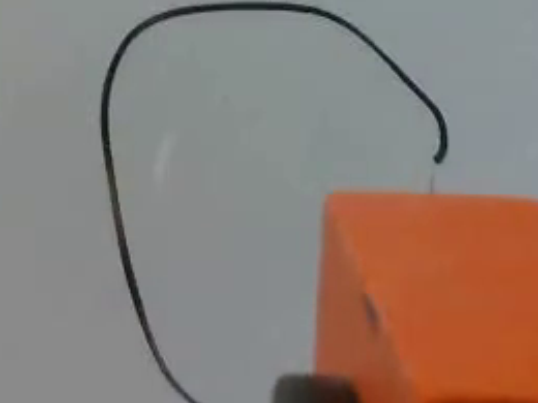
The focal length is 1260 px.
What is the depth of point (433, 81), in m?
0.329
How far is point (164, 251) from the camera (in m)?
0.309
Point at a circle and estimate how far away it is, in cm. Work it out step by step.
Location: (257, 201)
Edge pixels: (151, 313), (336, 34)
Size in pixels = √((336 - 151)² + (313 - 34)²) = 335 px
Physical size ≈ 8.7 cm
Distance = focal length × physical size / size in pixels = 1260 × 8.7 / 335 = 32.7 cm
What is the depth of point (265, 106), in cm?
32.1
